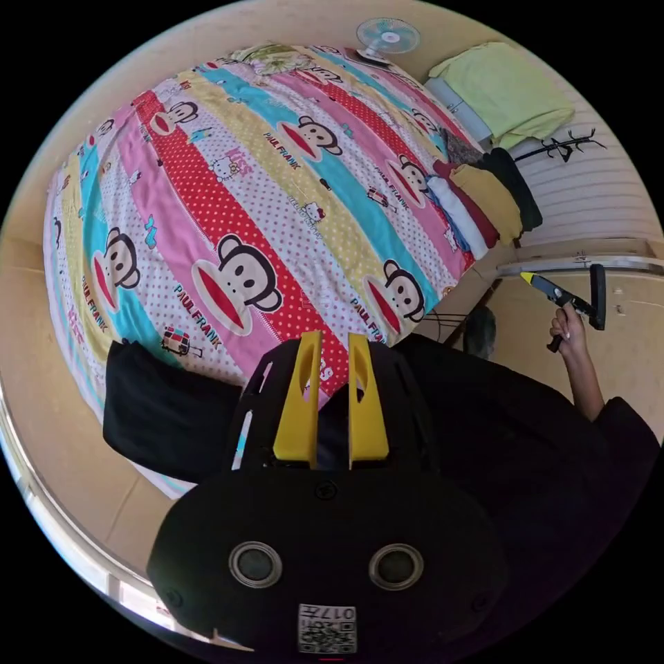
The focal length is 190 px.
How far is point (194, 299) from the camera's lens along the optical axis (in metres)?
0.390

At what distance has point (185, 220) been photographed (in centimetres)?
34.8

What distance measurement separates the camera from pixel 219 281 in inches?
15.99

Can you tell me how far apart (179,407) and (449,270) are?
89.2cm

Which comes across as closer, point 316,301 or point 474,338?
point 316,301

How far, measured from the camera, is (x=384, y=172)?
50.0cm

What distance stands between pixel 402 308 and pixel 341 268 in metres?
0.214

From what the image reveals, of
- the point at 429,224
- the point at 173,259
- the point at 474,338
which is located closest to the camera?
the point at 173,259

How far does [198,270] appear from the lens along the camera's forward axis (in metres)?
0.384

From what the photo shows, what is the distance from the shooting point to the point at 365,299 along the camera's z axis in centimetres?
51.0

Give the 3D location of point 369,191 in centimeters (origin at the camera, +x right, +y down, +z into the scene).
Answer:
(10.5, -45.6, 49.4)

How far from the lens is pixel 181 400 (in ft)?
1.161

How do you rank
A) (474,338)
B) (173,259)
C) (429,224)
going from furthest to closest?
(474,338), (429,224), (173,259)

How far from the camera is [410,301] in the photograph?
1.804 feet

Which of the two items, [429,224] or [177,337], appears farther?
[429,224]

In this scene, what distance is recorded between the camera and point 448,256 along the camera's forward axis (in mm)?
583

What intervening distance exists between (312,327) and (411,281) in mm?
331

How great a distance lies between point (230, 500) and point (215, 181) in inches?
24.66

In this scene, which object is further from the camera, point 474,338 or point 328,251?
point 474,338

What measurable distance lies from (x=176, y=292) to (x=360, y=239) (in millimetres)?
497

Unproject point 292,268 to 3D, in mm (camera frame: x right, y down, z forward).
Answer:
(-104, -170, 448)

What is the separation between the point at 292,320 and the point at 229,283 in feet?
0.594

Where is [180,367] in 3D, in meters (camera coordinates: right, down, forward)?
(-0.381, 0.071, 0.384)
